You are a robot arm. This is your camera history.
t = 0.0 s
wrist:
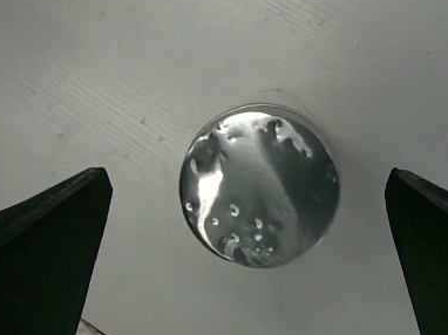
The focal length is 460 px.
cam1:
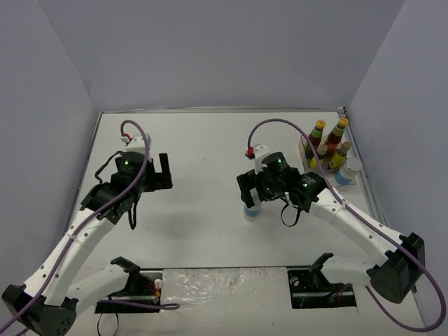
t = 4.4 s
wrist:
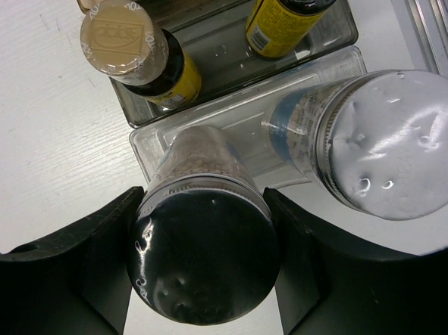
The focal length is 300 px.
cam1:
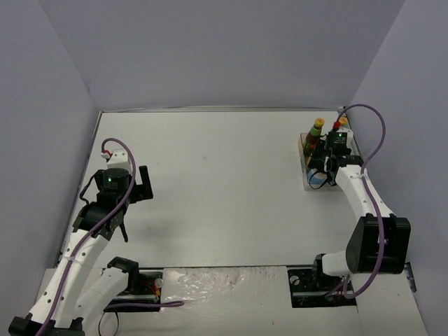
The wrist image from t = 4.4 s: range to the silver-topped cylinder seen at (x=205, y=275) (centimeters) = 10
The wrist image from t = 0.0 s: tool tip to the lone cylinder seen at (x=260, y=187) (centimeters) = 2
